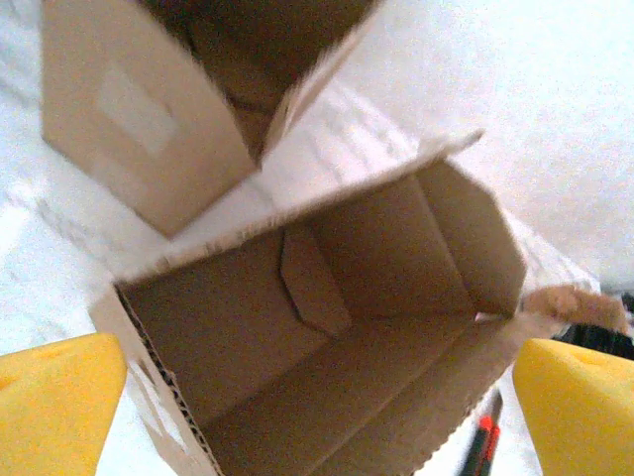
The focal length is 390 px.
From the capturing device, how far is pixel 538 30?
1.319 ft

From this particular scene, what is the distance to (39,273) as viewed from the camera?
296 millimetres

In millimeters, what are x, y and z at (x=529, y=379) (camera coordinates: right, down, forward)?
(49, 33, 89)

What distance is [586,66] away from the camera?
1.391ft

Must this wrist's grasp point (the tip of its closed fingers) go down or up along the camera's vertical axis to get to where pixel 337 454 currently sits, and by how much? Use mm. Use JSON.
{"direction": "down", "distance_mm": 94}

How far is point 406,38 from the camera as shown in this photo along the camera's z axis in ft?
1.476

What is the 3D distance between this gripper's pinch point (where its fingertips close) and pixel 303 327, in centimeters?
32.0

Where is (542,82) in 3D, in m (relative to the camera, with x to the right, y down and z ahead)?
(0.268, -0.182, 0.454)

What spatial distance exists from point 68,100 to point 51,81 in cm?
1.3

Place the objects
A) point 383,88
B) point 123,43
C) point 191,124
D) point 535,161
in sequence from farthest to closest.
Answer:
1. point 535,161
2. point 383,88
3. point 191,124
4. point 123,43

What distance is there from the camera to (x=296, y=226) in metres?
0.433

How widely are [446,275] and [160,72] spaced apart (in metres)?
0.252

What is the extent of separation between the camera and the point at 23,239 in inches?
11.63

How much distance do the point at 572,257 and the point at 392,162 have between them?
486 millimetres

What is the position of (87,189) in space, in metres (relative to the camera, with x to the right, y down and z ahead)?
(-0.194, -0.040, 0.328)

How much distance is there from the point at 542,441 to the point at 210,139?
0.184 meters

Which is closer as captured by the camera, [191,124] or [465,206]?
[191,124]

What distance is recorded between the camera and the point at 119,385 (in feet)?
0.309

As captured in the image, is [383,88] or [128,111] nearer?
[128,111]

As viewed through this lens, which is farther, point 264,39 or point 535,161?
point 535,161

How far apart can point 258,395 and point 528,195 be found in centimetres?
53.9

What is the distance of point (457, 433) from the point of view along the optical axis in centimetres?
49.5

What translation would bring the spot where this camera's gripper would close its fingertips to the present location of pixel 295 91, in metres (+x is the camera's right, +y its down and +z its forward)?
(-0.010, -0.096, 0.083)

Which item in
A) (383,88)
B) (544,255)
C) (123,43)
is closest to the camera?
(123,43)

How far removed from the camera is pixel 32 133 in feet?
1.035

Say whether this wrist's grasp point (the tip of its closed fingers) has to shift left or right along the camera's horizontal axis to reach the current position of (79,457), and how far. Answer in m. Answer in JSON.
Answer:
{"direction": "left", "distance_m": 0.050}

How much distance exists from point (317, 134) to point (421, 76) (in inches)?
6.01
